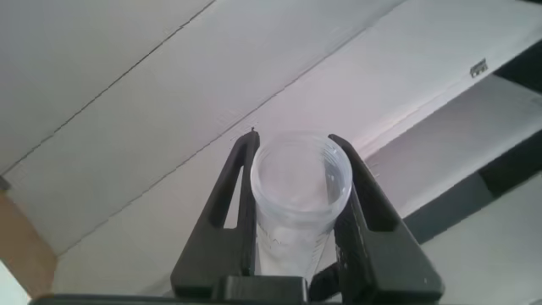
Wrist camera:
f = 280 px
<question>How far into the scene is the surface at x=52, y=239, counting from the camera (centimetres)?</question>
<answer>Approx. 111.5 cm</answer>
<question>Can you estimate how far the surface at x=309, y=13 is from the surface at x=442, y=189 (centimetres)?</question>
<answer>Approx. 72.4 cm</answer>
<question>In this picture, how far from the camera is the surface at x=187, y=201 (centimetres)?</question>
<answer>Approx. 93.9 cm</answer>
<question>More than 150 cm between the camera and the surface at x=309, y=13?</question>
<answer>Nope</answer>
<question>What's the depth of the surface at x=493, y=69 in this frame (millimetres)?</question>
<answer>Approx. 674 mm</answer>
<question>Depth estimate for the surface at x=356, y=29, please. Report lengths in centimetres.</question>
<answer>Approx. 98.2 cm</answer>
